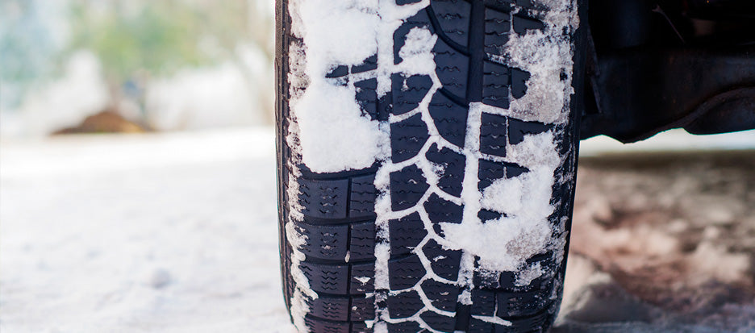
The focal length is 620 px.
estimated 3D distance, the tread block at (x=451, y=68) to the white snow patch at (x=516, y=207) (m):
0.105
estimated 3D distance, the point at (x=358, y=256) to the point at (x=709, y=100) (m):
0.296
estimated 3D distance, the point at (x=357, y=139) to the point at (x=660, y=63) (m):
0.262
depth of the white snow patch at (x=516, y=207) (m):
0.427
viewer distance to the tread block at (x=451, y=68) (m):
0.408
